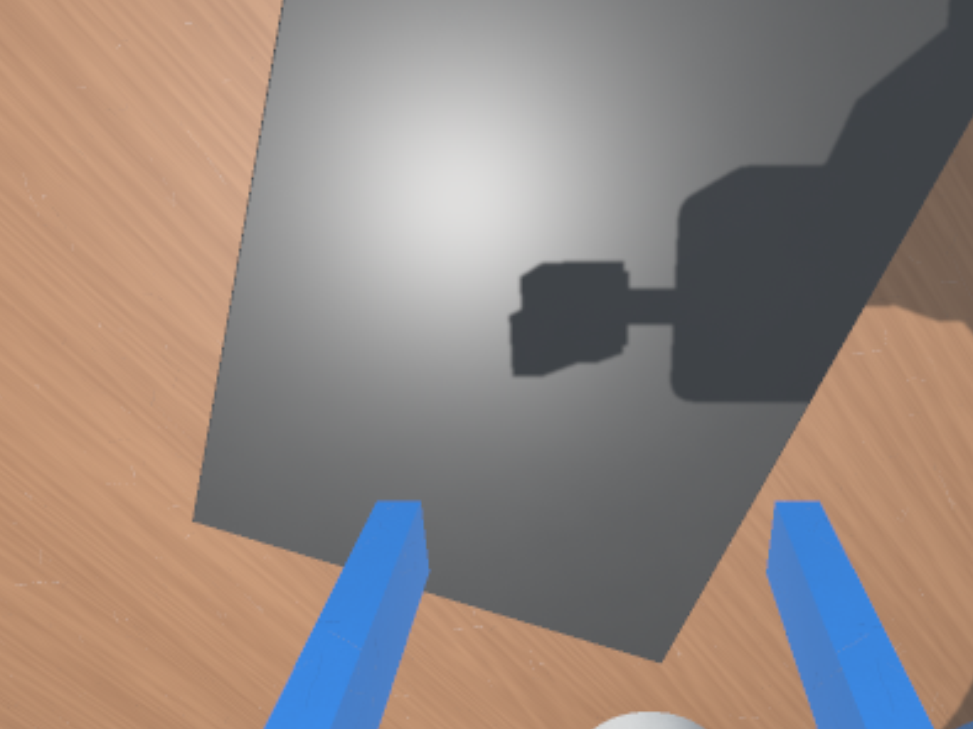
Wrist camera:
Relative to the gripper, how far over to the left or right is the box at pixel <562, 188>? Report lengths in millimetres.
left: 11 millimetres
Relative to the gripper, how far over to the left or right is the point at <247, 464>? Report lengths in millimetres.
left: 125 millimetres
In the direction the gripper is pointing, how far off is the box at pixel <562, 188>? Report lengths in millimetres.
91 millimetres
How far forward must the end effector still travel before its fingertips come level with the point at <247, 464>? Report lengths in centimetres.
9.2 centimetres
